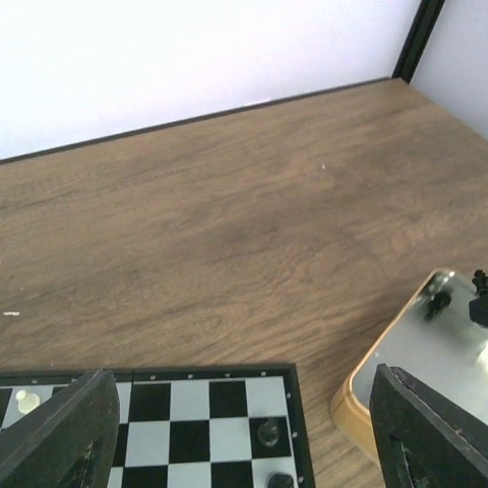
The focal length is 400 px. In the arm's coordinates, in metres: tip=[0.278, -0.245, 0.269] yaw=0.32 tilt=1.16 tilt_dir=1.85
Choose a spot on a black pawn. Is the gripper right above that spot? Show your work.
Black pawn: at (266, 432)
Going straight down, the gripper lands: below the picture
Error right in the picture ~ 0.038 m
Error up in the picture ~ 0.062 m
Picture right, in the arm's axes = (cos(yaw), sin(yaw)) = (cos(0.32), sin(0.32)) = (0.949, 0.315)
Picture up, in the arm's axes = (-sin(yaw), cos(yaw)) = (-0.315, 0.949)
Move = error right * picture right + error up * picture up = 0.038 * (0.949, 0.315) + 0.062 * (-0.315, 0.949) = (0.017, 0.071) m
New position = tip + move = (0.278, -0.245) + (0.017, 0.071) = (0.295, -0.174) m
Distance to move = sqrt(0.017**2 + 0.071**2) = 0.073 m
Lined up (within 0.02 m)? 0.073 >= 0.02, so no
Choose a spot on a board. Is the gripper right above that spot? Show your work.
Board: at (190, 421)
Going straight down, the gripper lands: below the picture
Error right in the picture ~ -0.022 m
Error up in the picture ~ 0.070 m
Picture right, in the arm's axes = (cos(yaw), sin(yaw)) = (cos(0.32), sin(0.32)) = (0.949, 0.315)
Picture up, in the arm's axes = (-sin(yaw), cos(yaw)) = (-0.315, 0.949)
Move = error right * picture right + error up * picture up = -0.022 * (0.949, 0.315) + 0.070 * (-0.315, 0.949) = (-0.043, 0.060) m
New position = tip + move = (0.278, -0.245) + (-0.043, 0.060) = (0.235, -0.185) m
Distance to move = sqrt((-0.043)**2 + 0.060**2) = 0.074 m
Lined up (within 0.02 m)? 0.074 >= 0.02, so no
